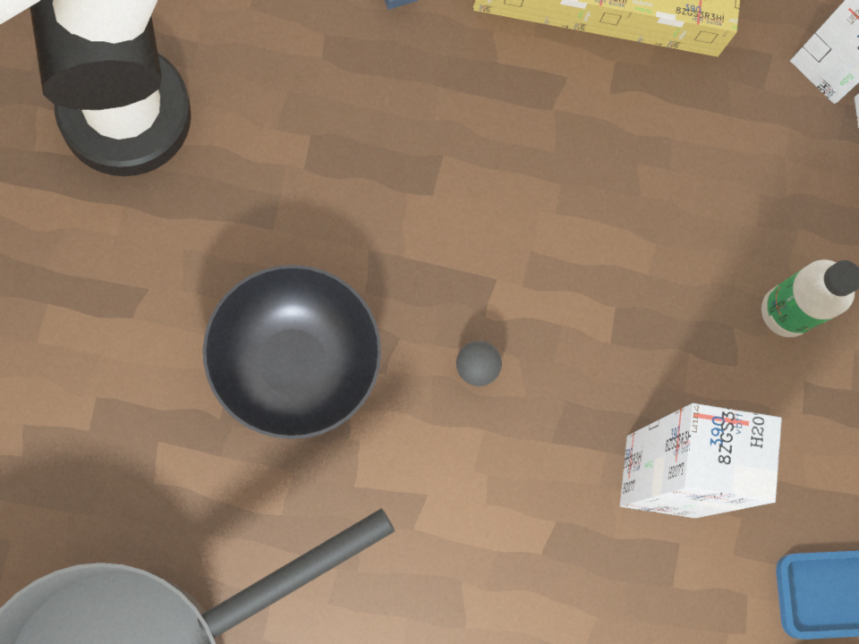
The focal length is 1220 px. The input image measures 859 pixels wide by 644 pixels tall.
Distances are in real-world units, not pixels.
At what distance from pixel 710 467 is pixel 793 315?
9.98 inches

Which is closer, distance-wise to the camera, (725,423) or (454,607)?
(725,423)

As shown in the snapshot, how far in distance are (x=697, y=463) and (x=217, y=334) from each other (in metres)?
0.440

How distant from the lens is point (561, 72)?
4.068ft

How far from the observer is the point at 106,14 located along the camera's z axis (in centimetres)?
91.2

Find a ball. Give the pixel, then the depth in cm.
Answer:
(479, 363), 112.2 cm

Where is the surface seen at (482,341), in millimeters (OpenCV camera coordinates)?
(50, 18, 1140)

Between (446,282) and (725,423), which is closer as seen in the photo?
(725,423)

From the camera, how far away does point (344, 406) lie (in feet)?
3.652

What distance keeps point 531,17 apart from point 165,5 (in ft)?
1.202

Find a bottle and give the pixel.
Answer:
[811,297]

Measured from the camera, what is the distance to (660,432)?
104.7 cm

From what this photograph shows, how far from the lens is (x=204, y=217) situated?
117.0 cm

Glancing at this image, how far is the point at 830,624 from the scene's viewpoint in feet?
3.744

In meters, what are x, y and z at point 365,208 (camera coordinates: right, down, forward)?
(-0.062, -0.110, 1.188)

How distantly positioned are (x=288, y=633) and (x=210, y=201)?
1.349 feet

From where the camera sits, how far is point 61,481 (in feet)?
3.618

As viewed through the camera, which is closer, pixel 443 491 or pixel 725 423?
pixel 725 423

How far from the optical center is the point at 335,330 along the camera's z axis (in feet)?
3.765
